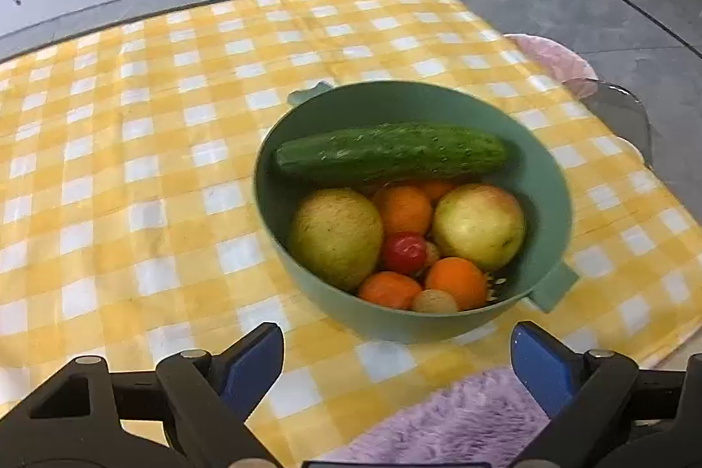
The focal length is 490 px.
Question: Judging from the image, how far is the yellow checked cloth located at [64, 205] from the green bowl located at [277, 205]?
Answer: Approx. 204mm.

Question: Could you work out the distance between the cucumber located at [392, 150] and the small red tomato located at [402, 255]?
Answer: Approx. 64mm.

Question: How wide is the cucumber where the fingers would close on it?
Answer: Approx. 36mm.

